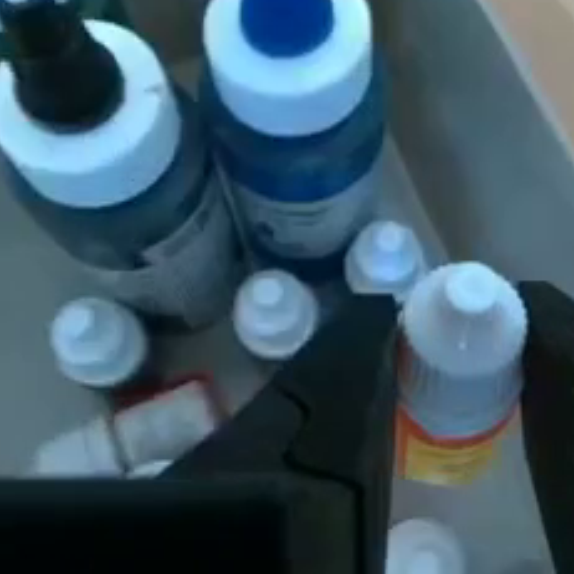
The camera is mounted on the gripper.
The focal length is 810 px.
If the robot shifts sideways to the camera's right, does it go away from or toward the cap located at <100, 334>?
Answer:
away from
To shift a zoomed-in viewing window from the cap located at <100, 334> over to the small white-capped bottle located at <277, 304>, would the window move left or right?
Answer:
right
